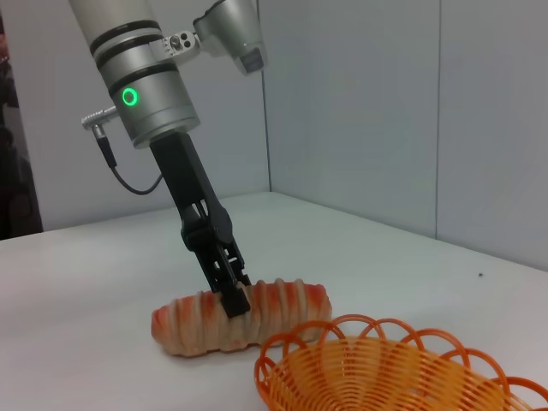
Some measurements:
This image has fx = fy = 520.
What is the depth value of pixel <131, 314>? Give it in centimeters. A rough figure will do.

49 cm.

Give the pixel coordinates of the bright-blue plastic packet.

I can't spot any bright-blue plastic packet.

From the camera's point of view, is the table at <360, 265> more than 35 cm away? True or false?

True.

